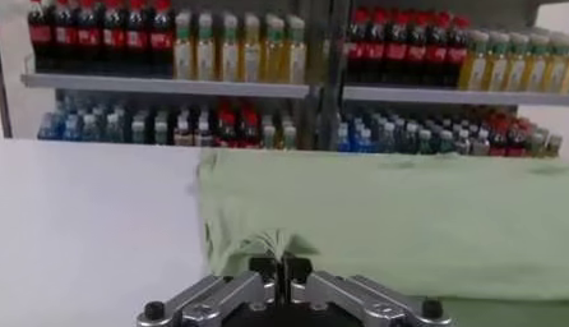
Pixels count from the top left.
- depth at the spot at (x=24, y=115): 1.44 m
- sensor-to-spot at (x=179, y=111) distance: 1.53 m
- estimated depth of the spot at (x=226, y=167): 0.49 m
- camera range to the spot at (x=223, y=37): 1.32 m
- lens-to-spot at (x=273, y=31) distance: 1.34 m
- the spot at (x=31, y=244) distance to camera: 0.33 m
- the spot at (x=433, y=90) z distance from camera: 1.44 m
